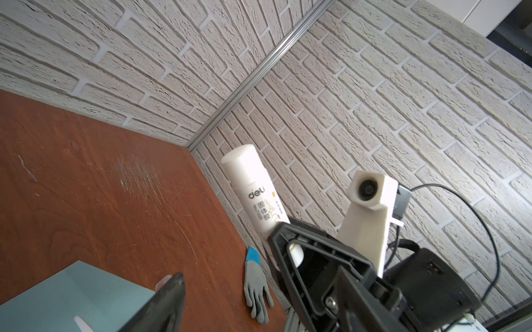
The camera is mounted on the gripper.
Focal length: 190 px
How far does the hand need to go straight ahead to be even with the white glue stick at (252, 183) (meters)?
0.040 m
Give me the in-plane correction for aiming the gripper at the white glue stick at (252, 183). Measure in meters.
0.004 m left and 0.030 m up
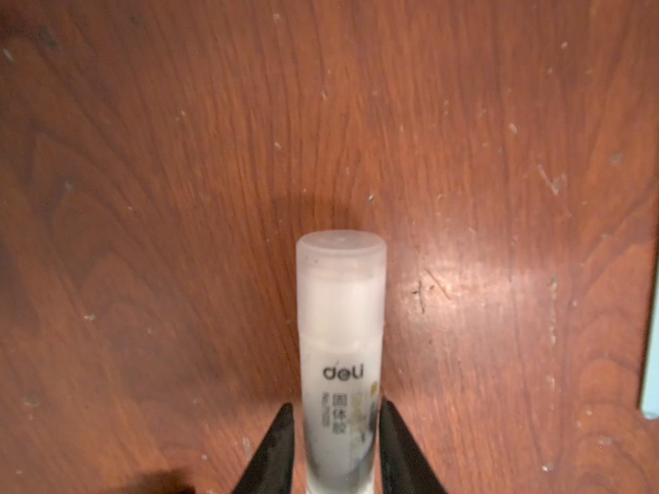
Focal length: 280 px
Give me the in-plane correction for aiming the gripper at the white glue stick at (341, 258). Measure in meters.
0.002 m right and 0.055 m up
